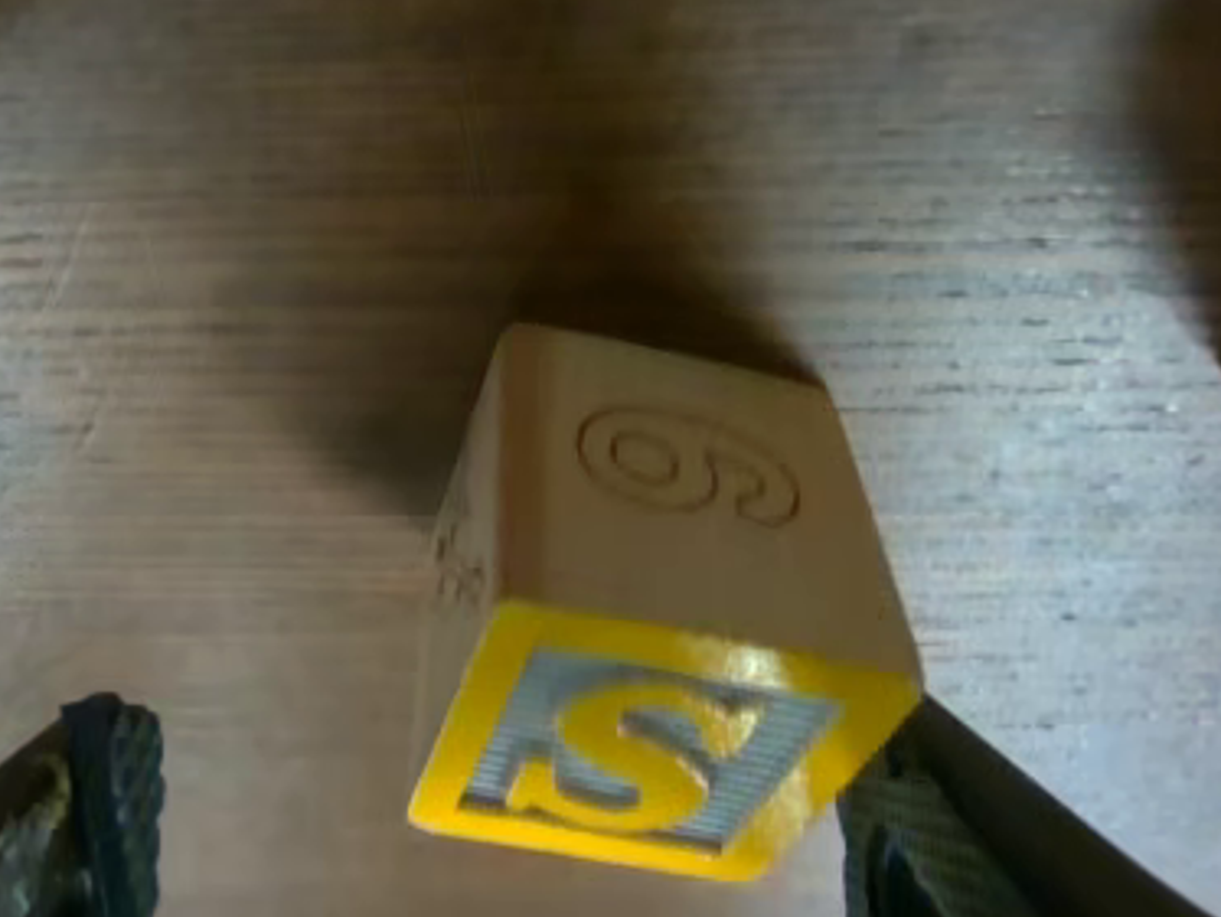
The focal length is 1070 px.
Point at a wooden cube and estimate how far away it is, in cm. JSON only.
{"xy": [674, 677], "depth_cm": 7.3}
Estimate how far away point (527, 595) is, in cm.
7.0
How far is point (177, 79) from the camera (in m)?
0.08
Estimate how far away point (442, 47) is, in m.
0.08
